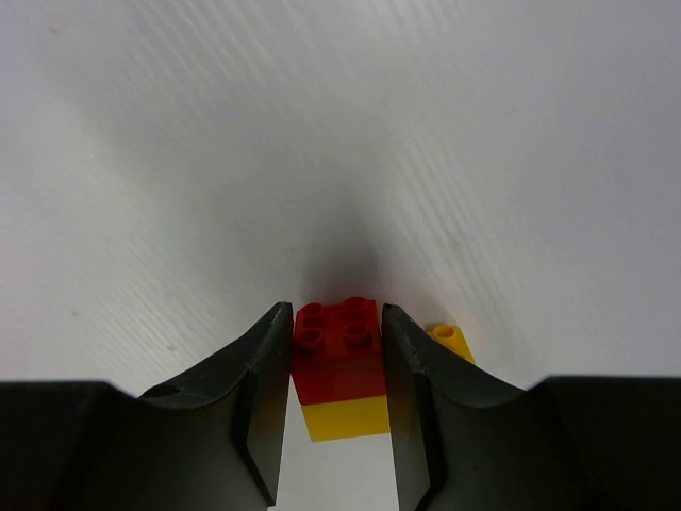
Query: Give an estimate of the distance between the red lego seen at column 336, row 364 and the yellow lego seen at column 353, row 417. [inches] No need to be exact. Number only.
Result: 1
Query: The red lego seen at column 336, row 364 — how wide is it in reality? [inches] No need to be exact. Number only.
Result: 1
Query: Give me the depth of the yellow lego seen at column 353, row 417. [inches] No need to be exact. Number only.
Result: 5
